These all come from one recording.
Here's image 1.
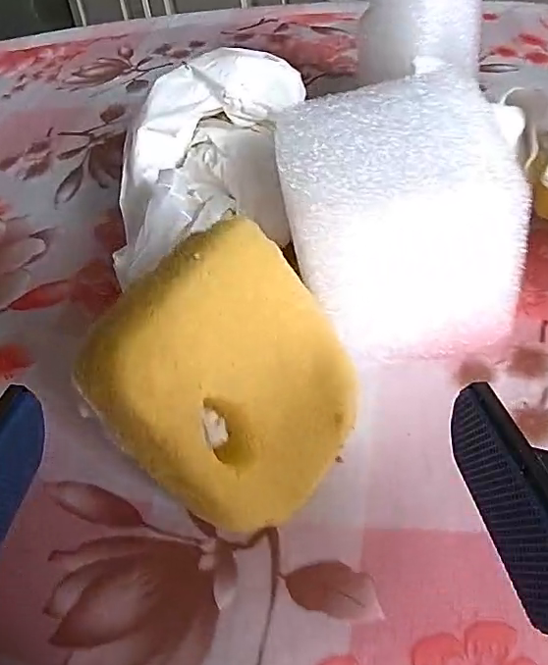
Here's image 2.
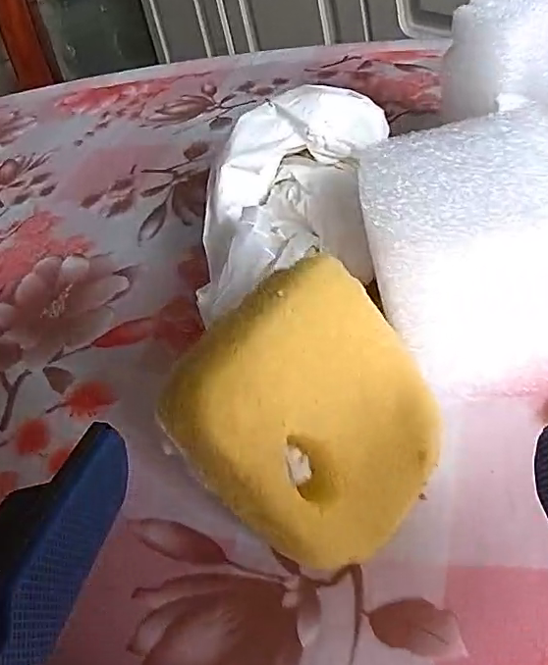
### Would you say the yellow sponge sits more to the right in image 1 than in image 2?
no

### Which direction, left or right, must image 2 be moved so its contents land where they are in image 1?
left

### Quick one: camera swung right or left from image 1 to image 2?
left

